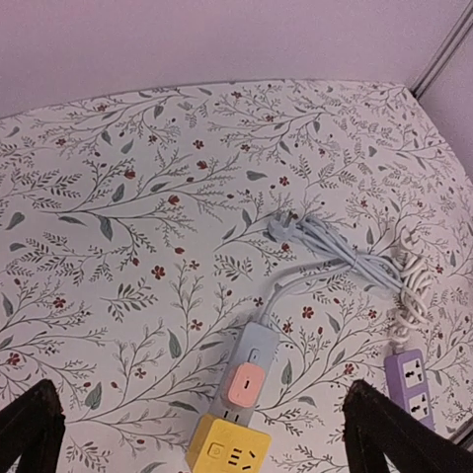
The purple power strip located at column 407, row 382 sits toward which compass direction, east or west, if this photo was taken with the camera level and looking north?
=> East
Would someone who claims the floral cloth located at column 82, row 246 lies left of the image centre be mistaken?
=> No
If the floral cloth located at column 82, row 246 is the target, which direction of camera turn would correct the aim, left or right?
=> Left
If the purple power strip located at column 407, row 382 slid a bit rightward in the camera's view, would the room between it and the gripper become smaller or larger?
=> Larger
